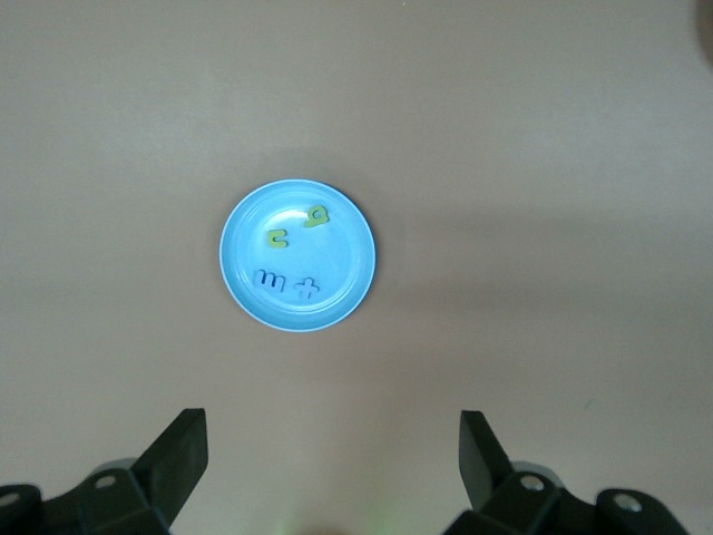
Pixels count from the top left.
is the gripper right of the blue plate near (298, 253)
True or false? True.
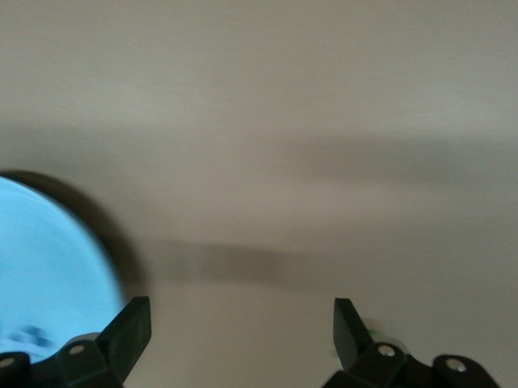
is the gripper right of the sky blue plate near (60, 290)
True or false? True.
